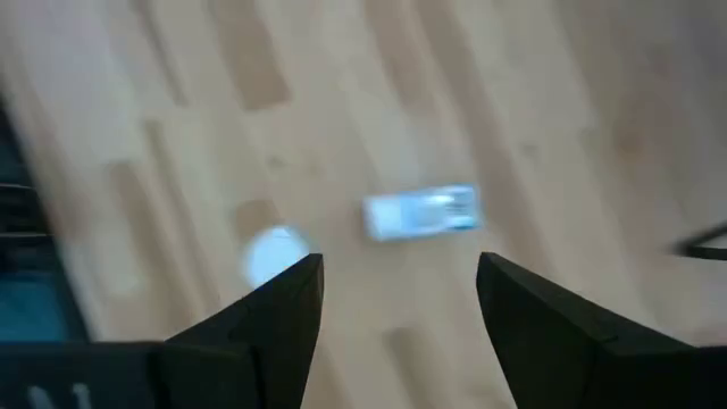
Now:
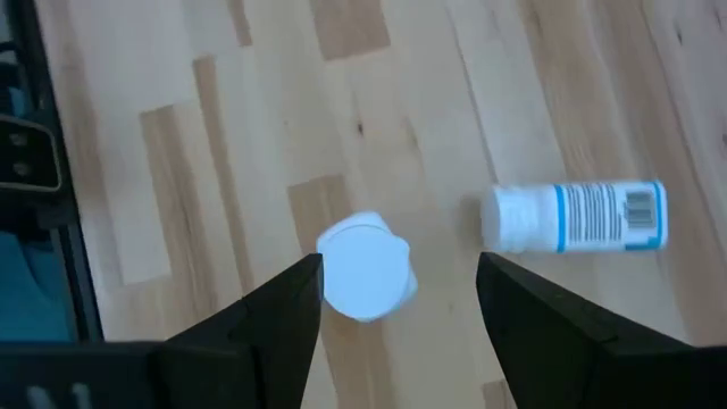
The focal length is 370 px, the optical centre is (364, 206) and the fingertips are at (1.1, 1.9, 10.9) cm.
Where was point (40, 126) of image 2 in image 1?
[27, 187]
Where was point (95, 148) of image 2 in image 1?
[72, 194]
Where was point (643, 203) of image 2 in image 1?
[462, 199]
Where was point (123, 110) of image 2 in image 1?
[90, 162]
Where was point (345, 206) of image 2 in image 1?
[271, 220]
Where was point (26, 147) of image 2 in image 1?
[22, 204]
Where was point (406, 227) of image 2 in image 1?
[316, 231]
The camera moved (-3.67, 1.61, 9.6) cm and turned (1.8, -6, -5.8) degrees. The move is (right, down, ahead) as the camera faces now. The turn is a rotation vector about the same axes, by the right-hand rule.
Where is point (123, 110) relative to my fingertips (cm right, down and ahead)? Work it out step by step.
Same point in image 1: (90, 162)
Lens distortion: small
Corrected for the turn = (90, 162) rotated by (-1.8, 6, 5.8) degrees = (151, 153)
Shift in y = 153 - 110 = 43 px
Pixels from centre = 153 - 206 = -53 px
Depth = (focal length · move down - pixels from centre · move ahead) / shift = (370 · 1.61 - (-53) · 9.6) / 43 = (595.7 - (-508.8)) / 43 = 1104.5 / 43 = 25.7 cm
Right of the camera ≈ -17.0 cm
Down from the camera ≈ -6.7 cm
Offset = (right, down, depth) - fingertips = (-17.0, -6.7, 25.7) - (1.1, 1.9, 10.9) = (-18.1, -8.6, 14.8) cm
Would closing now pinch that exact spot? no
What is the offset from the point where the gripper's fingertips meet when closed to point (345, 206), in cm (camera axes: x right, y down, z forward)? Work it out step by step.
Same point in image 1: (271, 220)
Lens distortion: small
Corrected for the turn = (271, 220) rotated by (-1.8, 6, 5.8) degrees = (310, 224)
Shift in x = 310 - 345 = -35 px
Pixels from centre = 310 - 364 = -54 px
Depth = (focal length · move right - pixels from centre · move ahead) / shift = (370 · (-3.67) - (-54) · 9.6) / (-35) = (-1357.9 - (-518.4)) / (-35) = -839.5 / (-35) = 24.0 cm
Right of the camera = (x - centre x) · depth / focal length = (345 - 364) · 24.0 / 370 = -1.2 cm
Down from the camera = (y - centre y) · depth / focal length = (206 - 206) · 24.0 / 370 = 0.0 cm
Offset = (right, down, depth) - fingertips = (-1.2, 0.0, 24.0) - (1.1, 1.9, 10.9) = (-2.3, -1.9, 13.1) cm
Would closing now pinch that exact spot? no
